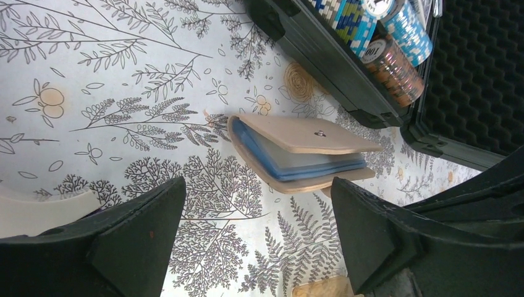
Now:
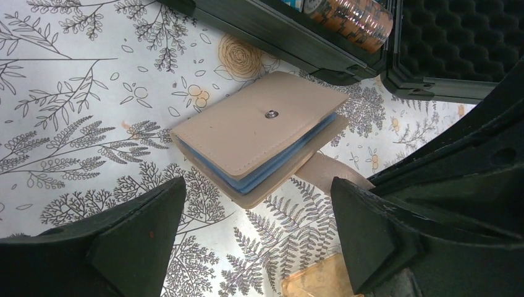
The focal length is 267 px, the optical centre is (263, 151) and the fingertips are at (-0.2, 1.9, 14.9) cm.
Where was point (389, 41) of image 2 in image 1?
[416, 101]
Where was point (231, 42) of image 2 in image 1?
[294, 69]
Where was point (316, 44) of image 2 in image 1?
[363, 85]
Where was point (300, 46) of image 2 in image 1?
[351, 86]
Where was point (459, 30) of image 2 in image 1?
[468, 107]
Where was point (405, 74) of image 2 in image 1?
[425, 130]
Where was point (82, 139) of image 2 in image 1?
[172, 115]
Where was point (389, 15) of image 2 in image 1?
[423, 81]
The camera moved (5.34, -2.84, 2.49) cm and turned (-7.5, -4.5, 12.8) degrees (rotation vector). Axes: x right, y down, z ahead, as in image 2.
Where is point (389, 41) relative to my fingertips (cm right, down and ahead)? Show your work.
Match in image 1: (416, 101)
Lens distortion: small
Corrected for the turn = (416, 101) rotated by (7.5, 4.5, -12.8) degrees = (432, 22)
Shift in x = 432 - 389 = 43 px
Pixels from centre = 432 - 263 = 169 px
Depth = (focal length * move right - pixels from centre * move ahead) / shift = (267 * 5.34 - 169 * 2.49) / 43 = (1425.78 - 420.81) / 43 = 1004.97 / 43 = 23.4 cm
Right of the camera ~ 11.3 cm
Down from the camera ~ -9.8 cm
From the fingertips = (right, down, depth) - fingertips = (11.3, -9.8, 23.4) - (-0.2, 1.9, 14.9) = (11.5, -11.7, 8.5) cm
Between the fingers? no
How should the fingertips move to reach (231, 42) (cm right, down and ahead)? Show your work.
Match in image 1: (294, 69)
Lens distortion: small
Corrected for the turn = (294, 69) rotated by (7.5, 4.5, -12.8) degrees = (293, 20)
Shift in x = 293 - 231 = 62 px
Pixels from centre = 293 - 263 = 30 px
Depth = (focal length * move right - pixels from centre * move ahead) / shift = (267 * 5.34 - 30 * 2.49) / 62 = (1425.78 - 74.7) / 62 = 1351.08 / 62 = 21.8 cm
Right of the camera = (x - centre x) * depth / focal length = (231 - 263) * 21.8 / 267 = -2.6 cm
Down from the camera = (y - centre y) * depth / focal length = (42 - 151) * 21.8 / 267 = -8.9 cm
From the fingertips = (right, down, depth) - fingertips = (-2.6, -8.9, 21.8) - (-0.2, 1.9, 14.9) = (-2.4, -10.8, 6.9) cm
Between the fingers? no
